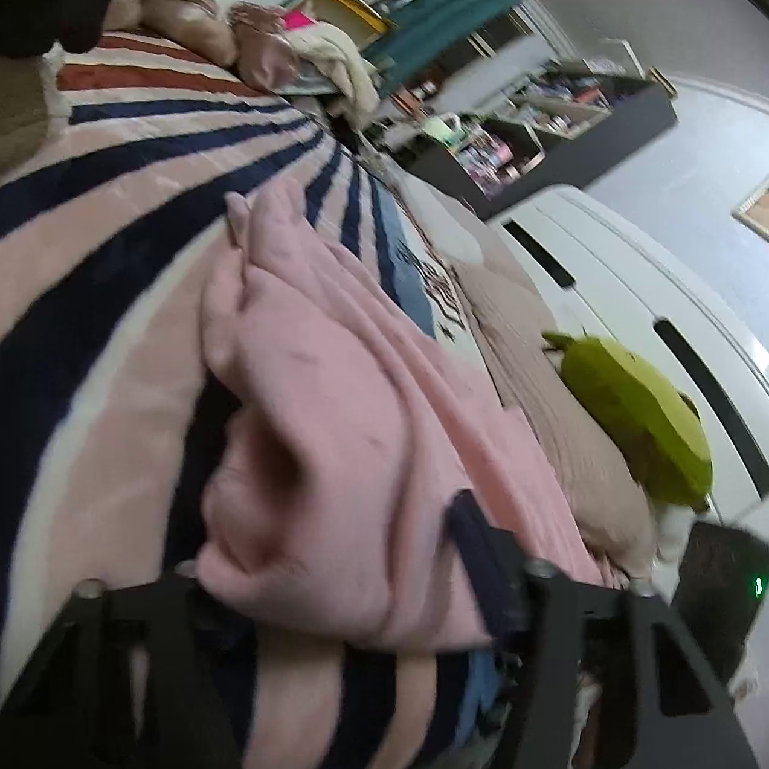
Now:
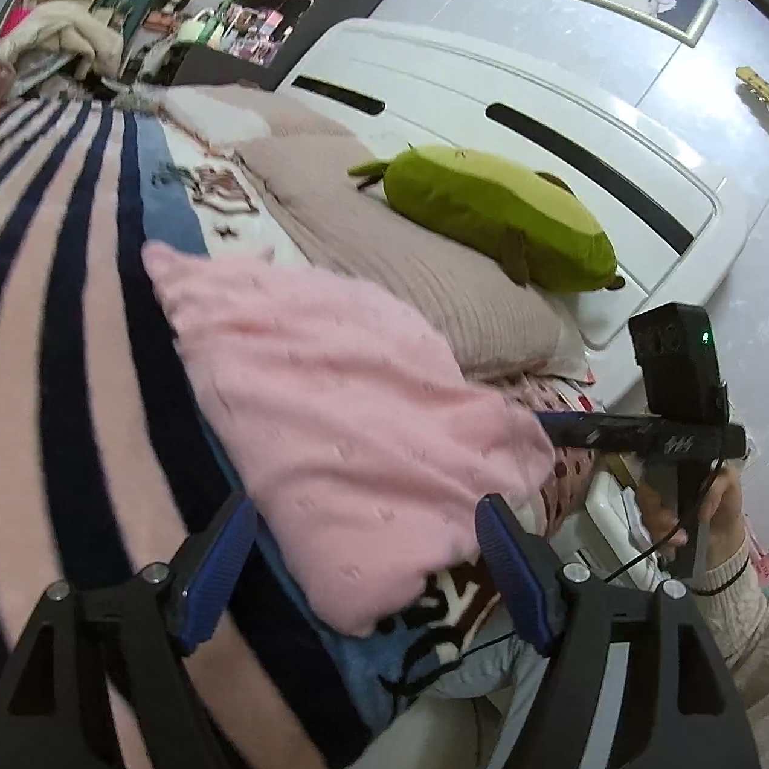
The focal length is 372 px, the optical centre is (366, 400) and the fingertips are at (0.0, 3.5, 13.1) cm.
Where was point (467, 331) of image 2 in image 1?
[593, 497]
